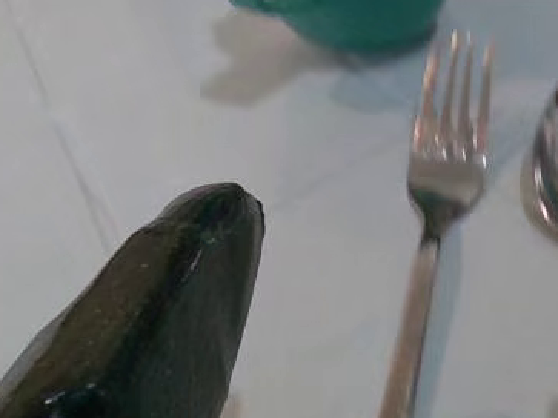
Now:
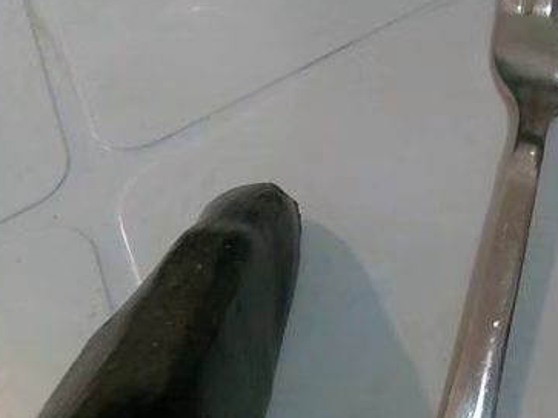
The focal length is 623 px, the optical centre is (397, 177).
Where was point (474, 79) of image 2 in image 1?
[394, 202]
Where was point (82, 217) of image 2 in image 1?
hidden
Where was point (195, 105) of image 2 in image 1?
hidden
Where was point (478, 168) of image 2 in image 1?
[398, 259]
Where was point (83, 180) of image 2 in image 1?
hidden
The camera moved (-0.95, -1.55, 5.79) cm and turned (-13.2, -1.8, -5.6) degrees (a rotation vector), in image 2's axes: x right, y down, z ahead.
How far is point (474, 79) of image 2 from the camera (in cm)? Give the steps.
In image 1: (394, 202)
Lens distortion: small
Without the rotation = (394, 202) rotated by (13.2, 1.8, 5.6) degrees = (418, 58)
Shift in x = 418 - 474 = -56 px
Pixels from centre = 418 - 397 = 21 px
Depth = (focal length * move right - pixels from centre * move ahead) / shift = (623 * (-0.95) - 21 * 5.79) / (-56) = (-591.85 - 121.59) / (-56) = -713.44 / (-56) = 12.7 cm
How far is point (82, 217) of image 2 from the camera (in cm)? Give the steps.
In image 1: hidden, so can't triangulate
Estimated depth ≈ 11.0 cm
